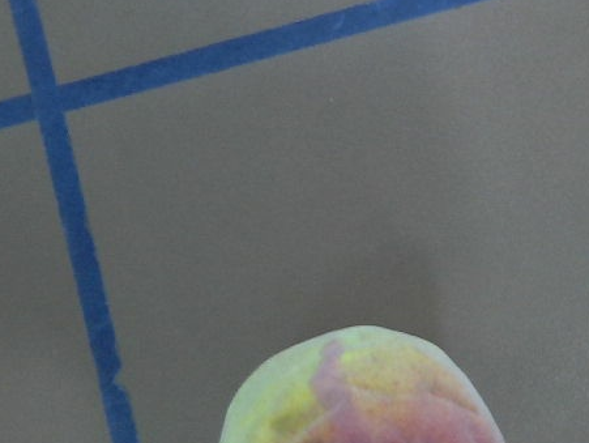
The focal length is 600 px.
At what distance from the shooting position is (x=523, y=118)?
0.682 feet

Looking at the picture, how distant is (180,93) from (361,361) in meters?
0.119

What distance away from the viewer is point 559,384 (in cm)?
21.0

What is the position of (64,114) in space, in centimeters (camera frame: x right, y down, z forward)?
(-8.4, -3.9, 22.3)

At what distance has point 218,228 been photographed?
0.720 ft

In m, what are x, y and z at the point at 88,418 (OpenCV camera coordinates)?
(-0.075, 0.072, 0.227)

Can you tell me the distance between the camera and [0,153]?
0.741 ft

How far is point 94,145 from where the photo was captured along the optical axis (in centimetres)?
22.2

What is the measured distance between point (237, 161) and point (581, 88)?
0.409 ft

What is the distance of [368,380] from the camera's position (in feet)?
0.497

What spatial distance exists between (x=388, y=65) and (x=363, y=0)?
2.5 centimetres

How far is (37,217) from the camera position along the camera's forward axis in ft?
0.740

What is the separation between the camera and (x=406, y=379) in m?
0.152

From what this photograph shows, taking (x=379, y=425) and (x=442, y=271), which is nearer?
(x=379, y=425)

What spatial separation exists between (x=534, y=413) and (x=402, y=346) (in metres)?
0.083

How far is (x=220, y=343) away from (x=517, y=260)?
110 millimetres

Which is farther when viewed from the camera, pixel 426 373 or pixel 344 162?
pixel 344 162

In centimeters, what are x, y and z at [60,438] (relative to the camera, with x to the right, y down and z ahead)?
(-8.6, 7.9, 22.8)

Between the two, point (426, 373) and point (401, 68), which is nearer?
point (426, 373)

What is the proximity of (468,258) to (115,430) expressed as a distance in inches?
5.61

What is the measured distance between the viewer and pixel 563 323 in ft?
0.687
